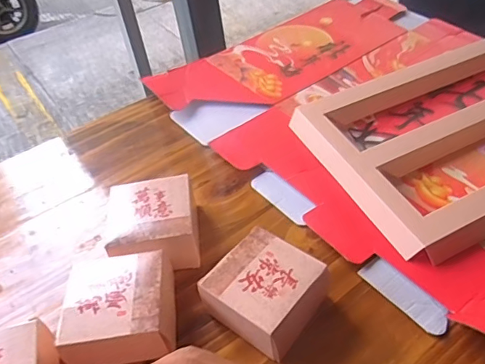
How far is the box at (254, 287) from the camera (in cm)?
44.1
